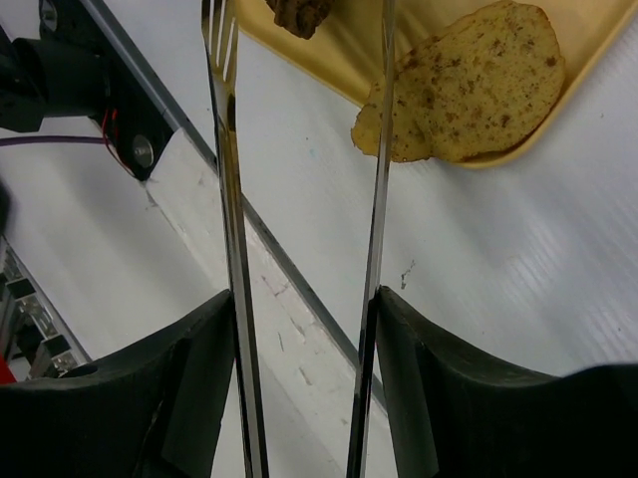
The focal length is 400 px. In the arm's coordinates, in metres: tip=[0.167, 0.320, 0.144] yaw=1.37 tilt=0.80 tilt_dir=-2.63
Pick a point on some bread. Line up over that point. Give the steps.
Bread: pixel (479, 85)
Going straight down, the gripper lands at: (419, 225)
Error right in the image ~ 0.035 m
Error up in the image ~ 0.077 m
Image right, in the arm's axes = (cos(yaw), sin(yaw)) = (cos(1.37), sin(1.37)) = (0.199, 0.980)
Image up, in the arm's axes = (-sin(yaw), cos(yaw)) = (-0.980, 0.199)
Move = error right * image right + error up * image up = 0.035 * (0.199, 0.980) + 0.077 * (-0.980, 0.199) = (-0.068, 0.050) m
New position = tip + move = (0.167, 0.320) + (-0.068, 0.050) = (0.099, 0.370) m
Distance to move = sqrt((-0.068)**2 + 0.050**2) = 0.084 m
Lined up before moving (within 0.02 m)? 0.084 >= 0.02, so no
